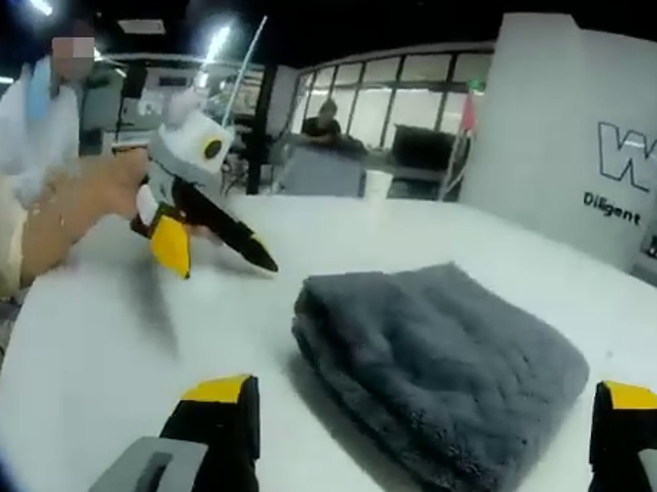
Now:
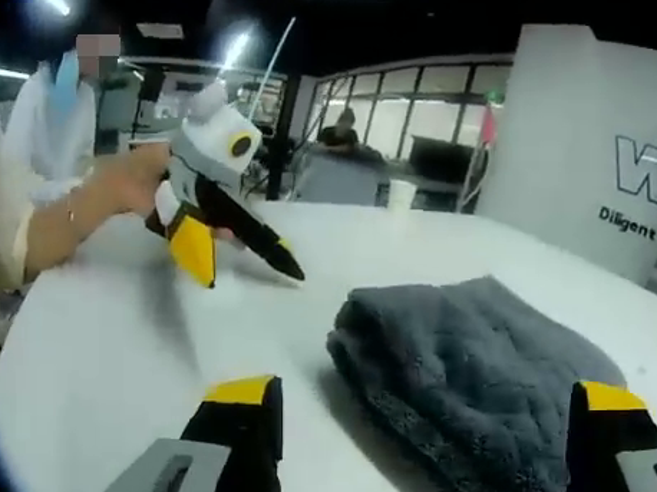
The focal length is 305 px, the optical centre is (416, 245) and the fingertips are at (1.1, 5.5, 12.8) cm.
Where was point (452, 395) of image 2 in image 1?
[397, 372]
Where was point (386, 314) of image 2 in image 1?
[332, 299]
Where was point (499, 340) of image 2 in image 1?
[447, 323]
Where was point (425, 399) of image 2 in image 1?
[369, 376]
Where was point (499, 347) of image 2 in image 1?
[446, 329]
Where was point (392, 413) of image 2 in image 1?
[342, 389]
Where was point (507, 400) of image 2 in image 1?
[447, 379]
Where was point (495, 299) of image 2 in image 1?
[448, 283]
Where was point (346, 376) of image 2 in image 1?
[307, 357]
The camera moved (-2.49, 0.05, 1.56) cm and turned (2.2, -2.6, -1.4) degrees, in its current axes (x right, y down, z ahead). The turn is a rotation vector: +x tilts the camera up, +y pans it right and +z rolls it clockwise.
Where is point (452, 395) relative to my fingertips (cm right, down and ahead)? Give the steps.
In image 1: (397, 372)
Lens distortion: too large to triangulate
Depth by eye ≈ 14.2 cm
Right of the camera ≈ 1.9 cm
Down from the camera ≈ 7.6 cm
From the fingertips = (right, down, depth) - fingertips = (1.9, 7.6, 14.2) - (1.1, 5.5, 12.8) = (0.8, 2.1, 1.4) cm
Between the fingers? no
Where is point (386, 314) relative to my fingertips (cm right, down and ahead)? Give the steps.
In image 1: (332, 299)
Lens distortion: too large to triangulate
Depth by eye ≈ 16.2 cm
Right of the camera = (x - centre x) · depth / focal length = (386 - 416) · 16.2 / 305 = -1.6 cm
Down from the camera = (y - centre y) · depth / focal length = (314 - 245) · 16.2 / 305 = 3.7 cm
From the fingertips = (right, down, depth) - fingertips = (-1.6, 3.7, 16.2) - (1.1, 5.5, 12.8) = (-2.7, -1.8, 3.4) cm
Between the fingers? no
